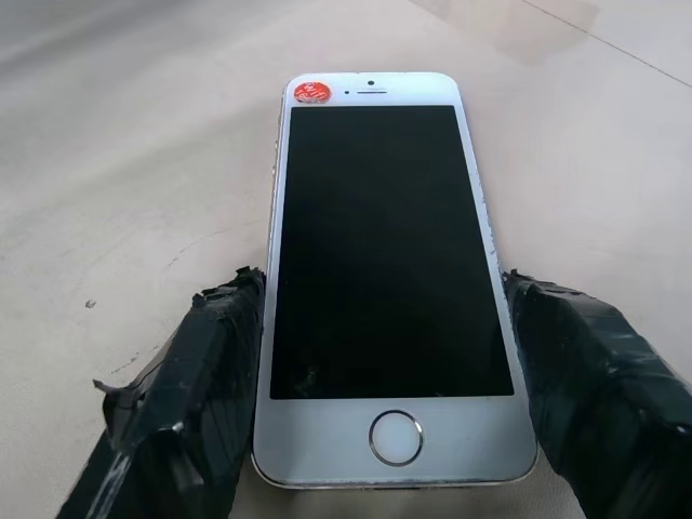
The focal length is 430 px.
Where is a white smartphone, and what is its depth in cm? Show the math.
Location: (384, 249)
Edges: (267, 280), (501, 280)
Apparent size = 501 − 267 = 234 px
True size ≈ 5.5 cm
Distance = focal length × true size / apparent size = 430 × 5.5 / 234 = 10.1 cm
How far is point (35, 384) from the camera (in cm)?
9.1
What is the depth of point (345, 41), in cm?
15.7
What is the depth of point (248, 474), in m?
0.08
